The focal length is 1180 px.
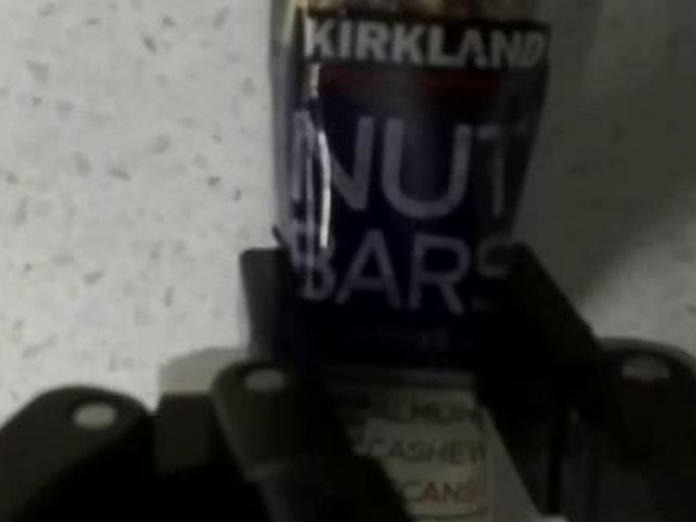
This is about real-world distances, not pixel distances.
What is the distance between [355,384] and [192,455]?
3.4cm

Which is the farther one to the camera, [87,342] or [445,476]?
[87,342]

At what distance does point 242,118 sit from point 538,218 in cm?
4.9

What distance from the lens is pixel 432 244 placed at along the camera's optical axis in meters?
0.14

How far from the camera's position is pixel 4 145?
17.4 centimetres

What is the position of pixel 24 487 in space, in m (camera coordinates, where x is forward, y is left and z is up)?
(0.107, 0.030, -0.021)

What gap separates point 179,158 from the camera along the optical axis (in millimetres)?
178

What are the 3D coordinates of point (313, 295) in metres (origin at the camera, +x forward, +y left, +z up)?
(0.147, 0.005, -0.004)

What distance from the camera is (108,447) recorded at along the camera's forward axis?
115mm

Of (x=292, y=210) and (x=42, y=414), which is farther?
(x=292, y=210)

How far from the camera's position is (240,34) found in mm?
173

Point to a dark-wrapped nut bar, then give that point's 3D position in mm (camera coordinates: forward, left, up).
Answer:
[421,149], at (139, -8, 13)

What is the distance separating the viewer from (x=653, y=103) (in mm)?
185

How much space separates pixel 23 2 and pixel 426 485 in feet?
0.29

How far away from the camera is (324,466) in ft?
0.34

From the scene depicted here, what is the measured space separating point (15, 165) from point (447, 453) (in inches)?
3.02

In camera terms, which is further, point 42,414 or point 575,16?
point 575,16

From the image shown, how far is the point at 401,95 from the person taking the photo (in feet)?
0.45
